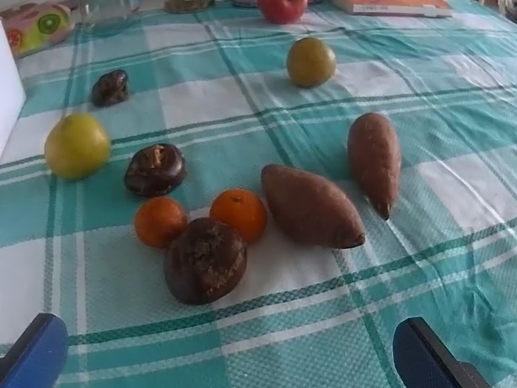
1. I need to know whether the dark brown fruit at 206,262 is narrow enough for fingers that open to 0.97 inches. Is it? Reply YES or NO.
NO
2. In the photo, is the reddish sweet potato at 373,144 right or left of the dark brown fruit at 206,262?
right
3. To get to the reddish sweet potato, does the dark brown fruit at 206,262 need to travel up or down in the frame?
up
